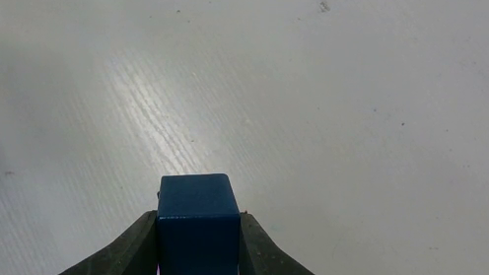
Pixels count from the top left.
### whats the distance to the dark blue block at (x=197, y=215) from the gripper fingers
1.6 cm

